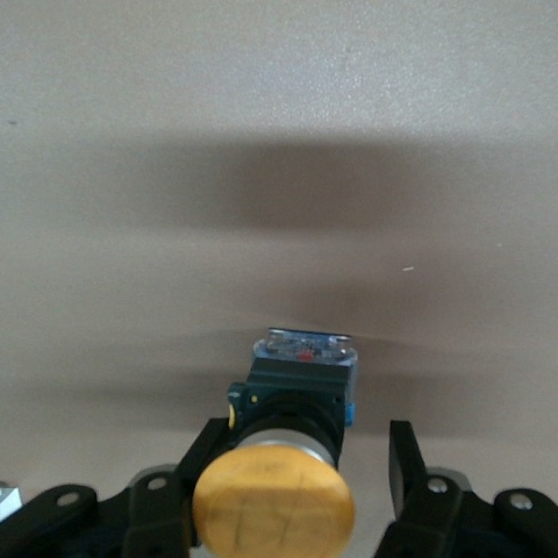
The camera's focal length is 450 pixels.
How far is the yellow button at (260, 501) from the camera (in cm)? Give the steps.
Real span: about 3.7 cm
Opposite edges: (192, 501), (352, 501)
Apparent span = 352 - 192 = 160 px
Depth = focal length * real span / apparent span = 450 * 3.7 / 160 = 10.4 cm
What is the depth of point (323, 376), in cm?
14.2
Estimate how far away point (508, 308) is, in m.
0.168
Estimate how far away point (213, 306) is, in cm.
17.0
